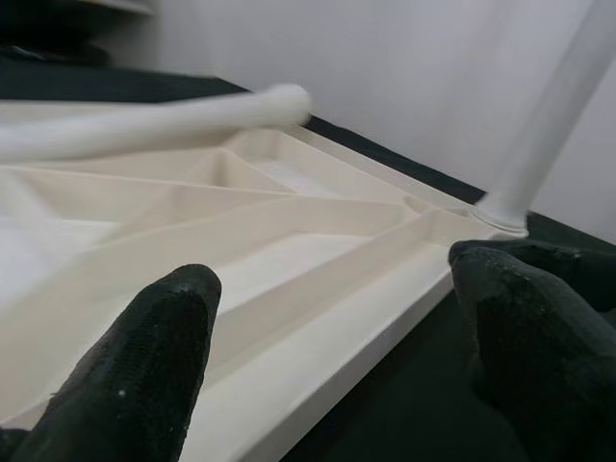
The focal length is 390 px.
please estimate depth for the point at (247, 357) 0.18 m
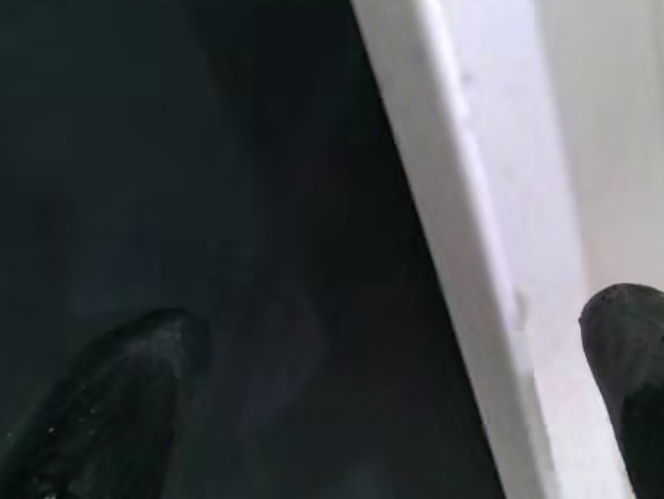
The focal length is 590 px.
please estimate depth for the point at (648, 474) 0.08 m
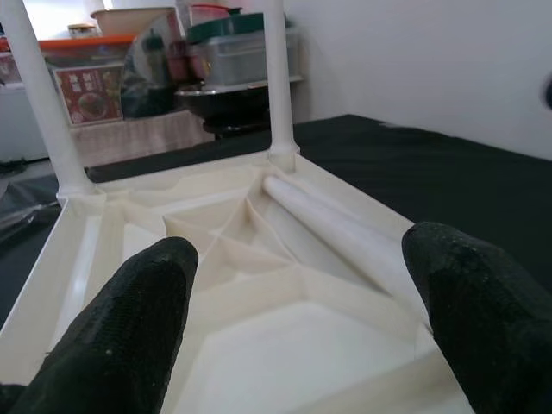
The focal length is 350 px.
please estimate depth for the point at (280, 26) 0.54 m
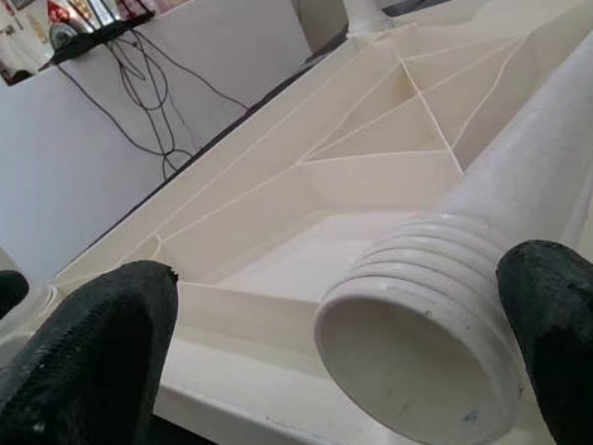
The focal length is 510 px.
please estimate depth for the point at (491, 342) 0.09 m
